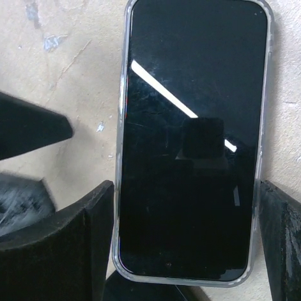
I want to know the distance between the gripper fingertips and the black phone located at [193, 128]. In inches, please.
1.3
